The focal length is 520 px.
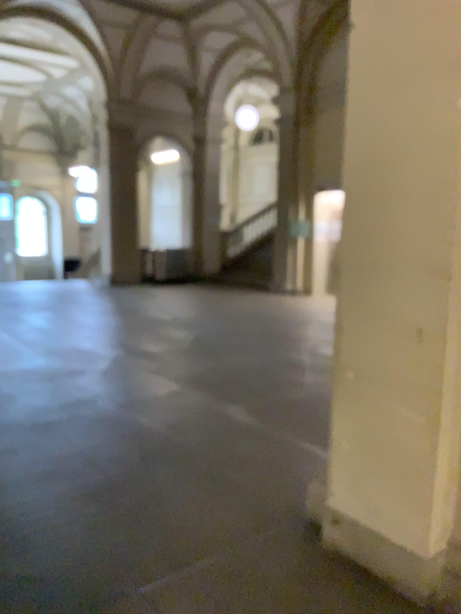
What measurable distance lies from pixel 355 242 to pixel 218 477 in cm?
180

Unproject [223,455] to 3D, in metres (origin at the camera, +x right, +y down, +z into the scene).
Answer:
(-0.06, 1.05, 3.64)

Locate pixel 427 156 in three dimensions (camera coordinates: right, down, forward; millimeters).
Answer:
(768, -586, 2049)

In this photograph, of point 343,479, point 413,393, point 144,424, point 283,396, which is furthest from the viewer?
point 283,396

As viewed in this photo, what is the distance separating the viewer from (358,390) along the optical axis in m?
2.41

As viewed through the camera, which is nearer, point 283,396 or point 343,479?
point 343,479

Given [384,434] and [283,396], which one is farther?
[283,396]

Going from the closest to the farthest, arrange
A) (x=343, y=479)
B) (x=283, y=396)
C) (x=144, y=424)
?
(x=343, y=479)
(x=144, y=424)
(x=283, y=396)

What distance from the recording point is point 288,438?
3.96 m

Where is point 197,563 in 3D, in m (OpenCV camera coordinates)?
(-0.16, 1.22, 2.46)

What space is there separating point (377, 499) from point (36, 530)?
5.65 ft

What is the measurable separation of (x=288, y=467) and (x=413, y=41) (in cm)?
259

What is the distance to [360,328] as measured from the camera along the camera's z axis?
2.37 metres

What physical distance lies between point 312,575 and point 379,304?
4.20ft

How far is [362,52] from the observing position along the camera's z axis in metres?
2.26

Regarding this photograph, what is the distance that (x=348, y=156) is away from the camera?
2361 mm

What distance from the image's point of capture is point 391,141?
7.13 ft

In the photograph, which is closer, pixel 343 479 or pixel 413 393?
pixel 413 393

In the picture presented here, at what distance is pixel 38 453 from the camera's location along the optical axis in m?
3.60

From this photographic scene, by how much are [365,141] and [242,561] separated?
2011 millimetres

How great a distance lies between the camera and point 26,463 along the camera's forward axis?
3.45m

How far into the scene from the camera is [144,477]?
3291 mm

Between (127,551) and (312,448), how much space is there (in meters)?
1.68
